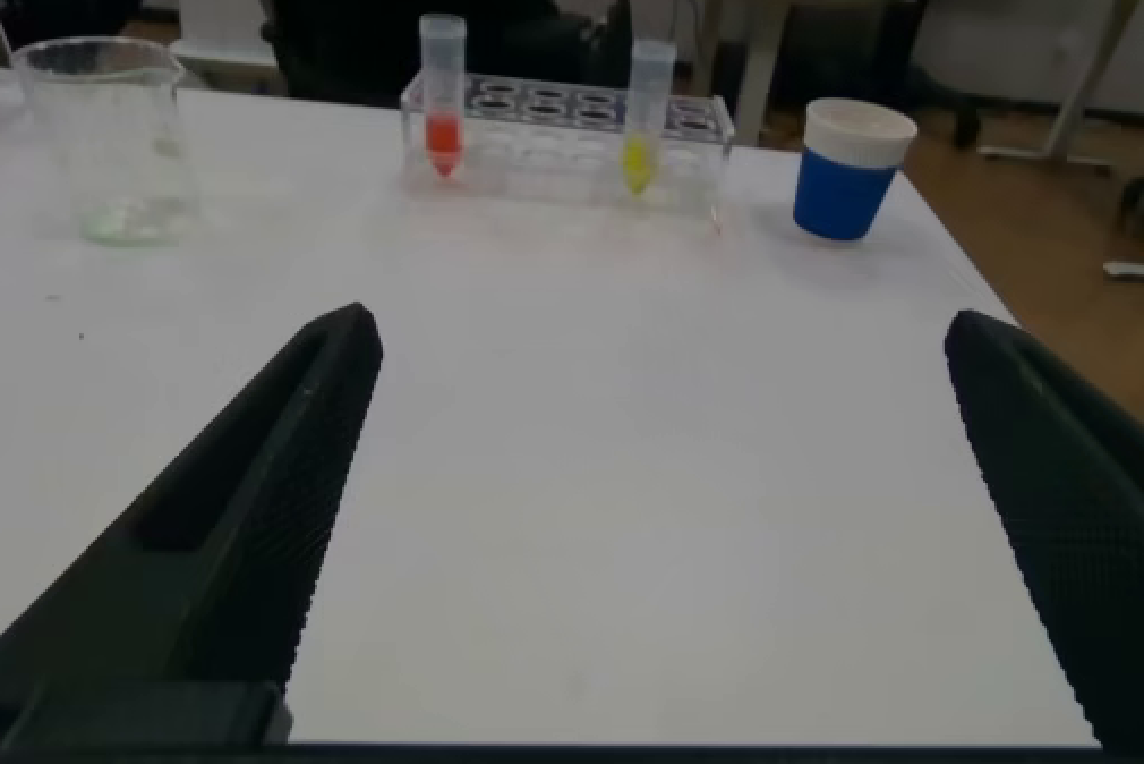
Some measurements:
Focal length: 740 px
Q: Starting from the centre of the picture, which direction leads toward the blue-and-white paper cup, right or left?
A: Right
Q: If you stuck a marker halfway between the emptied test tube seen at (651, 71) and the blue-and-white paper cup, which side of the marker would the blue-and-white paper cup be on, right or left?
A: Right
